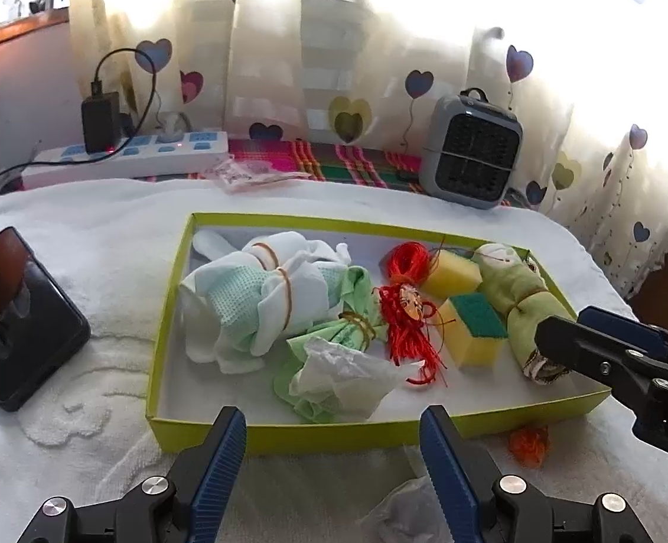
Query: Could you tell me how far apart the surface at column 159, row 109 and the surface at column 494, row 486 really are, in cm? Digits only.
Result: 48.9
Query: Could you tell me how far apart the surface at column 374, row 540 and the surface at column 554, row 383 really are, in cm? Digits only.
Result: 16.8
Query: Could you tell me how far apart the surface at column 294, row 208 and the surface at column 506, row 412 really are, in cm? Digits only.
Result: 23.4
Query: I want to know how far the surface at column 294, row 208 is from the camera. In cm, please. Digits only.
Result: 31.5
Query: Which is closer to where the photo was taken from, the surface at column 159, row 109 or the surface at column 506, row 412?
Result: surface at column 506, row 412
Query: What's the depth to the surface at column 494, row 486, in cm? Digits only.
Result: 6.6
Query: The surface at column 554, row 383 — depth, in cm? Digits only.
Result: 21.5
